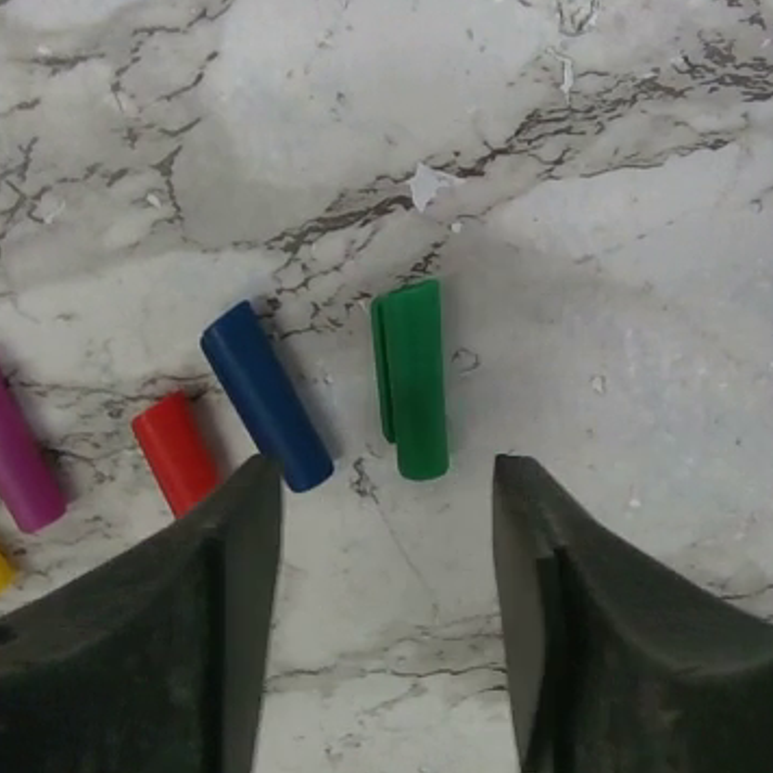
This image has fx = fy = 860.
| the stubby blue plastic cap length estimate | 4.0 centimeters |
| camera-to-stubby blue plastic cap distance | 17.3 centimeters |
| the stubby blue plastic cap width, estimated | 1.3 centimeters |
